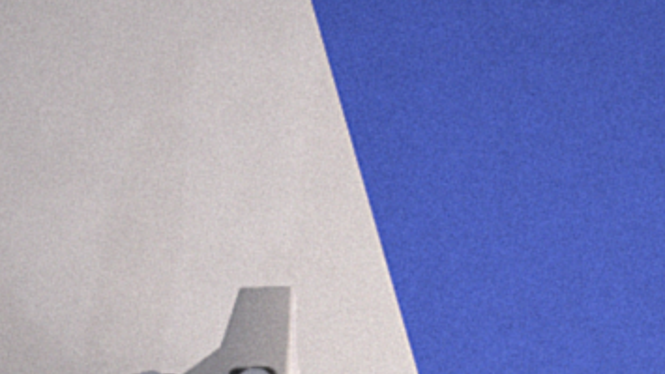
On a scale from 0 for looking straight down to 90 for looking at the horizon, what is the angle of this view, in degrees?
24

